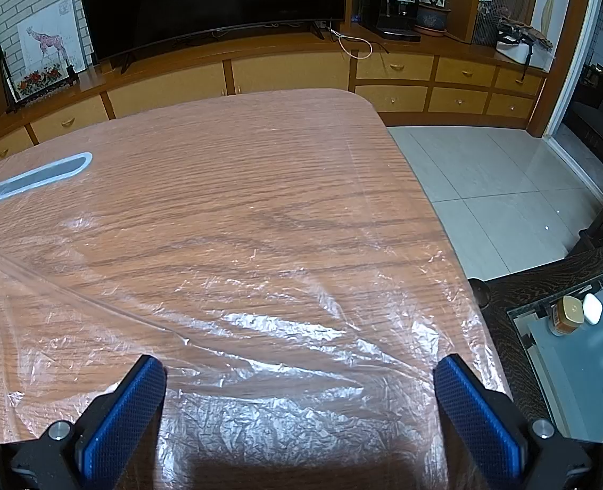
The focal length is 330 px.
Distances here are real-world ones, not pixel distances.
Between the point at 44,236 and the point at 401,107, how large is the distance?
1.752 meters

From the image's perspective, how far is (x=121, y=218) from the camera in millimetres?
159

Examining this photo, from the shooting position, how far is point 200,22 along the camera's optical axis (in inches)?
47.37

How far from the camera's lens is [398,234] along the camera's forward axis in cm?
14.9

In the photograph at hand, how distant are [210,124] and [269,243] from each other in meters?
0.122

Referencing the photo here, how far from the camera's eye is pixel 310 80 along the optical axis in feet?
4.549

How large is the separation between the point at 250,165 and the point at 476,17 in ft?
6.999

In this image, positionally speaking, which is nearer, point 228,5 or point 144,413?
point 144,413

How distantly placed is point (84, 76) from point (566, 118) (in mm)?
3186

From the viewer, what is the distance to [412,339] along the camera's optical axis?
116mm

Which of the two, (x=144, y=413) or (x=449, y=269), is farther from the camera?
(x=449, y=269)

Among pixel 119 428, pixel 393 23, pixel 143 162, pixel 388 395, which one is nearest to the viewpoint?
pixel 119 428

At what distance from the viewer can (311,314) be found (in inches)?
4.85

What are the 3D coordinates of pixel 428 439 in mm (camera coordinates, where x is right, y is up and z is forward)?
(43, -65, 91)

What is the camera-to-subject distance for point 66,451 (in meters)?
0.050

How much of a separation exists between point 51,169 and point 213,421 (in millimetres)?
231

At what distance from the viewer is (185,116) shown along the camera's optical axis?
0.228 m

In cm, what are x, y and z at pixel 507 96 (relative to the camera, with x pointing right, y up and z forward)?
(127.0, 95.8, 160.0)

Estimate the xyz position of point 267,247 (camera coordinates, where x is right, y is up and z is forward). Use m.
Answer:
(-0.015, -0.001, 0.144)

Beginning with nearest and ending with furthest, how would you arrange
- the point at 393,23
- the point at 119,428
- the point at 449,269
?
1. the point at 119,428
2. the point at 449,269
3. the point at 393,23

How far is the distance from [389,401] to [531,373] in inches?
15.31

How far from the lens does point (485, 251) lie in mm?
1115

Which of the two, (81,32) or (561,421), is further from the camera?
(81,32)
